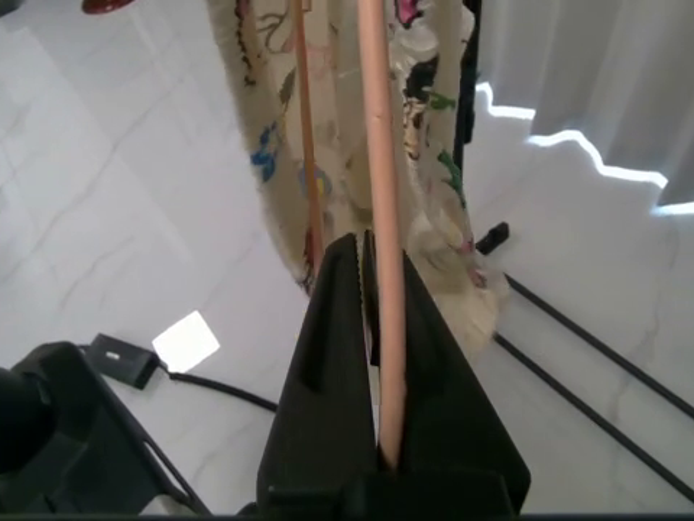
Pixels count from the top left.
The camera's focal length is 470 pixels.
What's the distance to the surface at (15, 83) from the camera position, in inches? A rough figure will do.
84 in, roughly.

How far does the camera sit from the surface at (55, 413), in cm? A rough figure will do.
Roughly 41 cm.

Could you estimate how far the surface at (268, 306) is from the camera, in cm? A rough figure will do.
Looks like 128 cm.

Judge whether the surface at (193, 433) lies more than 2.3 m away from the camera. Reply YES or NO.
NO

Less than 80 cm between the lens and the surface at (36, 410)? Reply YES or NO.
YES

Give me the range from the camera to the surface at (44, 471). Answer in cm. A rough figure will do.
39 cm.

